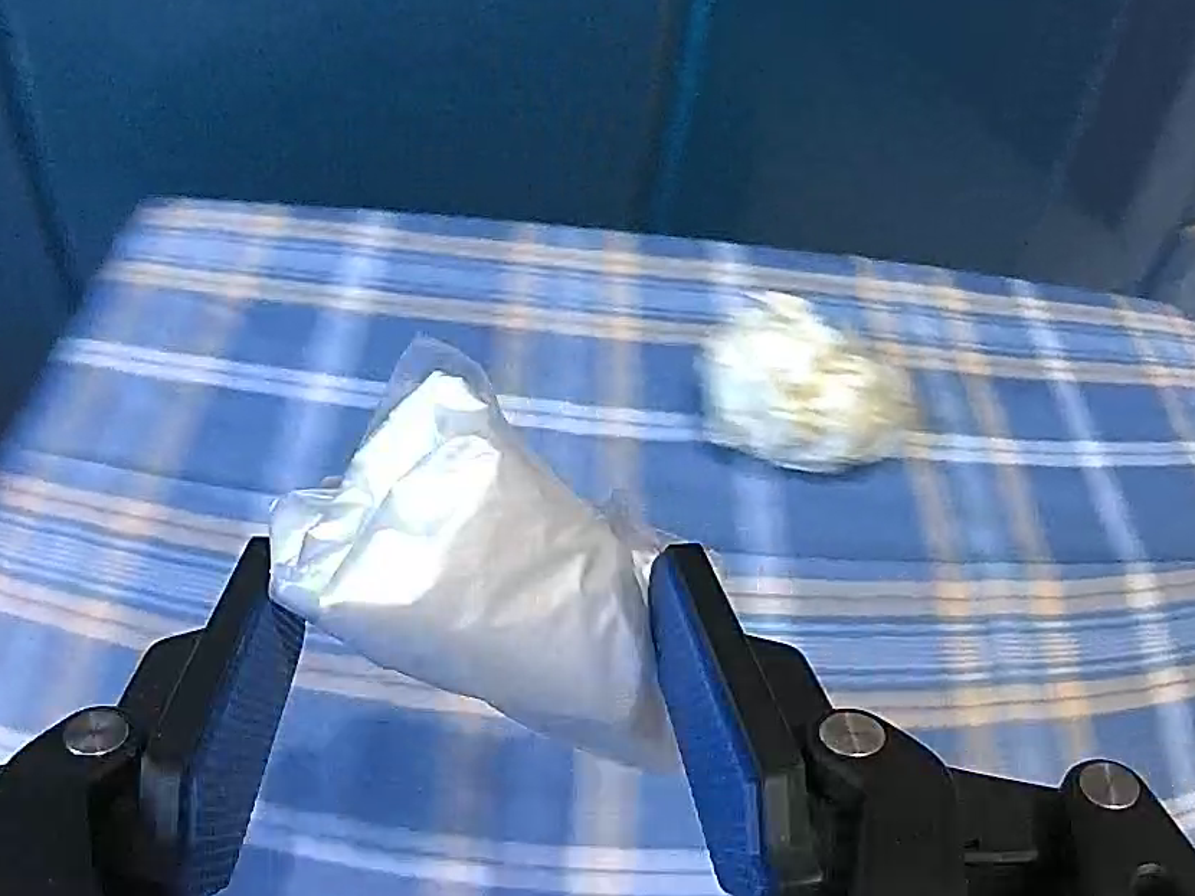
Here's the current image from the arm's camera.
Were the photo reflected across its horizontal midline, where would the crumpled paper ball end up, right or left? right
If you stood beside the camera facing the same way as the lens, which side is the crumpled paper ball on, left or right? right
